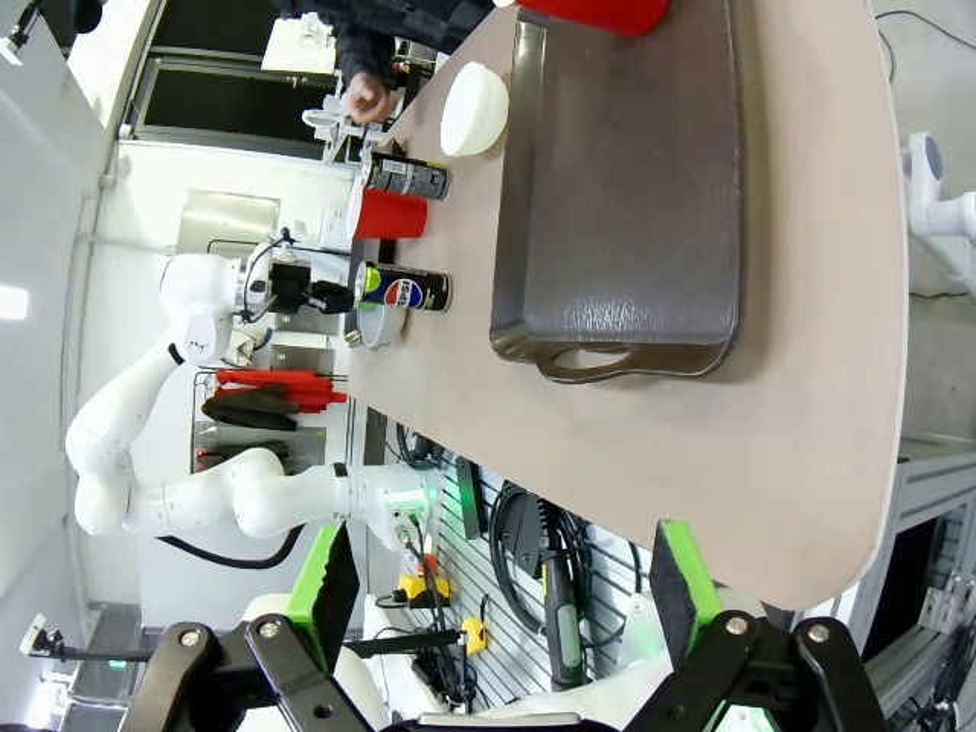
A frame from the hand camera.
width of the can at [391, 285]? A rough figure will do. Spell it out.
two inches
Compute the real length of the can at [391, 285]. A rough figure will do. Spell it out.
five inches
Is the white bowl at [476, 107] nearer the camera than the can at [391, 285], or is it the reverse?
the white bowl
